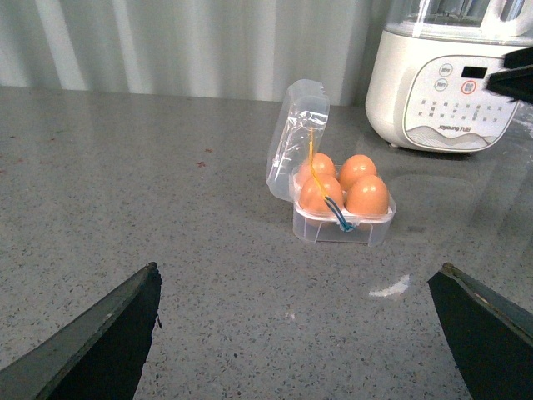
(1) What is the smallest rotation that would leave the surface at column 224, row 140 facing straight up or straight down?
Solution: 0 deg.
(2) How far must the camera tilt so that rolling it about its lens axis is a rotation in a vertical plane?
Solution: 32 deg.
